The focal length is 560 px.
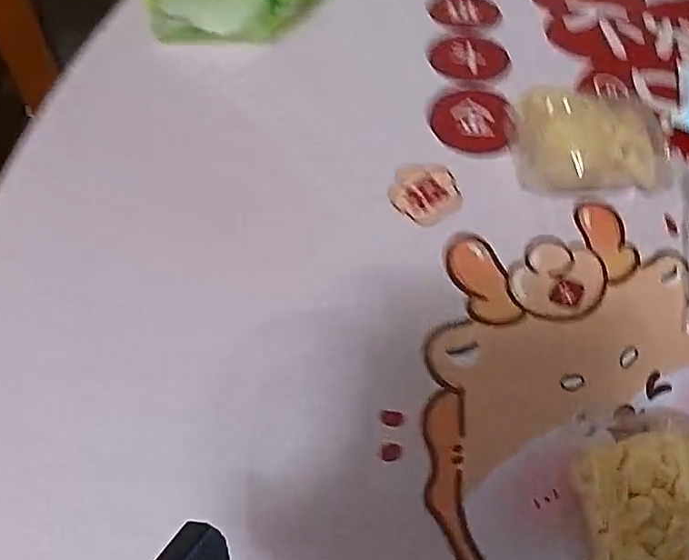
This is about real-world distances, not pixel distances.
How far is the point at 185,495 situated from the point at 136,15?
0.404 m

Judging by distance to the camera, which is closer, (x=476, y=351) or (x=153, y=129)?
(x=476, y=351)

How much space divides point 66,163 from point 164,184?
8.7 cm

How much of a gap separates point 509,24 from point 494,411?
0.301m

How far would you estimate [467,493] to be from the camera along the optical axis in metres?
0.201

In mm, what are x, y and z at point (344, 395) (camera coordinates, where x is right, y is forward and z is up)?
(-1, 228, -47)

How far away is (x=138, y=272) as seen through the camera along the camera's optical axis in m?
0.272

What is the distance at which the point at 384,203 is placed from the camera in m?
0.283

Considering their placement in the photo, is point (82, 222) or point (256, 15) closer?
point (82, 222)

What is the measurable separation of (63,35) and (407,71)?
704 millimetres

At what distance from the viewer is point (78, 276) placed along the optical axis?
0.905ft

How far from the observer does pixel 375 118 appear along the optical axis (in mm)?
320

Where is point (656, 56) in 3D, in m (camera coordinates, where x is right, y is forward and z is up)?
(0.227, 0.360, 0.183)

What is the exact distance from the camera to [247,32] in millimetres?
369

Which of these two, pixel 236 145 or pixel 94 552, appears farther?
pixel 236 145

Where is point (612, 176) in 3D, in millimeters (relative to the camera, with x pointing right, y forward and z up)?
(139, 271, 59)

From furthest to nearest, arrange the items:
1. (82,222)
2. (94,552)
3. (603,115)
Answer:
1. (82,222)
2. (603,115)
3. (94,552)

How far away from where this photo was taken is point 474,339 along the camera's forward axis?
9.33 inches

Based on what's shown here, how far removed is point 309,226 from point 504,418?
13.2 cm

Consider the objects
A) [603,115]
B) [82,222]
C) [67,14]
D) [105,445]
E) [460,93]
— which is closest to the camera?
[105,445]

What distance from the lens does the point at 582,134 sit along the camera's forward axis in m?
0.268

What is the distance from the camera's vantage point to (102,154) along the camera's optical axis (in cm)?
32.7

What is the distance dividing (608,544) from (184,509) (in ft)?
0.538
